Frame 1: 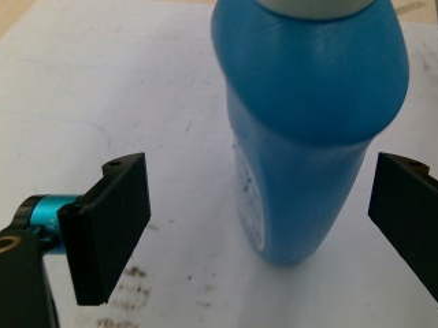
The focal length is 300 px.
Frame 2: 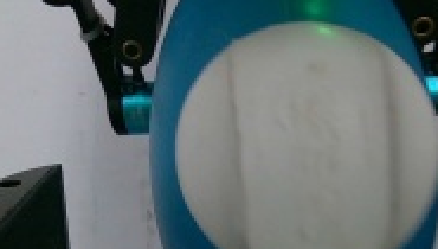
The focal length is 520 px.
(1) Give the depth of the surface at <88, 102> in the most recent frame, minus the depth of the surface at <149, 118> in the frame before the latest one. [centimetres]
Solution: 9.0 cm
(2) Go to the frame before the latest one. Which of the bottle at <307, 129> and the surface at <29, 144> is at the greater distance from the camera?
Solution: the surface at <29, 144>
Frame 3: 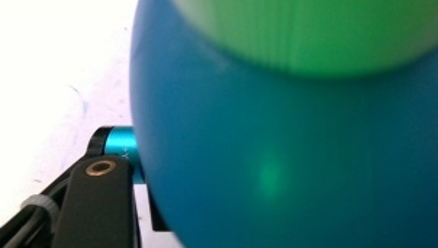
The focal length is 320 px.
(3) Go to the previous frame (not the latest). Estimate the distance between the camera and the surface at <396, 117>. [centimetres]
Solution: 9.1 cm
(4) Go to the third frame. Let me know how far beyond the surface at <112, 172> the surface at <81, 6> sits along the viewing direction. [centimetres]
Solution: 21.8 cm
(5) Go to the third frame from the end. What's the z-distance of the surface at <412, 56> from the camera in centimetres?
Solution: 29.3 cm
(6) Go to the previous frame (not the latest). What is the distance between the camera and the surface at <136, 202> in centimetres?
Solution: 35.5 cm
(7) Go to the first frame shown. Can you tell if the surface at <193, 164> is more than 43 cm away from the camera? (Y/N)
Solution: N
